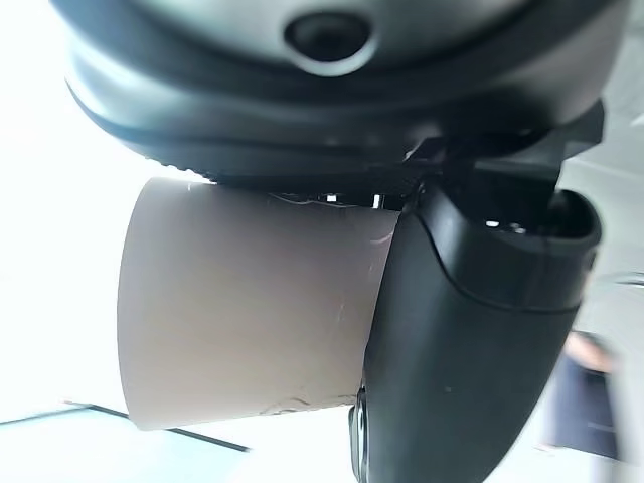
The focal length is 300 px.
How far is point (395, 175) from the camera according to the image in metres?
0.070

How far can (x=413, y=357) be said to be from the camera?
0.225 feet

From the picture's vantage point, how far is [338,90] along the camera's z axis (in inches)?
1.95

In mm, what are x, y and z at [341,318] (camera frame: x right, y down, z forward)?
(1, 19, 86)

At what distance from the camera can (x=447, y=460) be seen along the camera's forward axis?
0.244ft

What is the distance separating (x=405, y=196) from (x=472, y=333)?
0.142 feet

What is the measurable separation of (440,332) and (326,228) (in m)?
0.043

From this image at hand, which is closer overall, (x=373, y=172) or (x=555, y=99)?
(x=555, y=99)

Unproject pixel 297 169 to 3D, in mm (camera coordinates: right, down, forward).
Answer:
(-9, -18, 67)

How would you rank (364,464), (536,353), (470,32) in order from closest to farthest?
1. (470,32)
2. (536,353)
3. (364,464)

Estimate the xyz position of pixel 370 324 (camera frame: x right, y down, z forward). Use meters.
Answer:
(0.010, 0.021, 0.088)

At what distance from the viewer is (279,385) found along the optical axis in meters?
0.086

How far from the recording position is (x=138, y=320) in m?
0.077

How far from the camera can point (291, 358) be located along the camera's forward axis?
0.085 meters

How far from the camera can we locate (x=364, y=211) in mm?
93

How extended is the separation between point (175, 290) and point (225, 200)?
27 millimetres

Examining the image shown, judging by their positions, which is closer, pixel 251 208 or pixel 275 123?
pixel 275 123

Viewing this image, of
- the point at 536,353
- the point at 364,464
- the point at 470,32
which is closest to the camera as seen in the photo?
the point at 470,32

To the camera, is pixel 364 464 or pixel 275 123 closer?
pixel 275 123

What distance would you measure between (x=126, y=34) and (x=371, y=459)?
103 mm

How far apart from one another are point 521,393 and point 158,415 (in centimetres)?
9.1

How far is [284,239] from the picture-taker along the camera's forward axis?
8.6 centimetres
